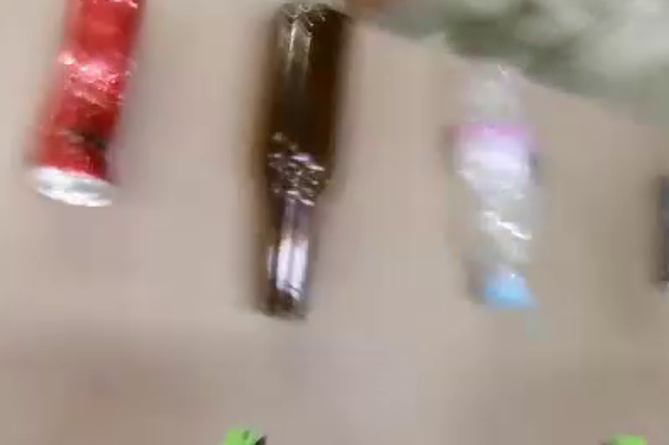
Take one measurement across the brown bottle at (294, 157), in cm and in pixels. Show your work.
True size: about 4.3 cm
Edge pixels: (259, 154), (332, 162)
Size in the image = sqrt((332 - 259)^2 + (162 - 154)^2) = 73 px
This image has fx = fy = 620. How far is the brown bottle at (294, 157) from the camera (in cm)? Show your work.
Depth = focal length * true size / size in the image = 620 * 4.3 / 73 = 36.5 cm
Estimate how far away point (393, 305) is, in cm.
42.2
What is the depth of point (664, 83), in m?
1.69
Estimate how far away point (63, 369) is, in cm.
33.1
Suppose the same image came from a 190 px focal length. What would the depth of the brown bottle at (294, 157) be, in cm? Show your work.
Depth = focal length * true size / size in the image = 190 * 4.3 / 73 = 11.2 cm
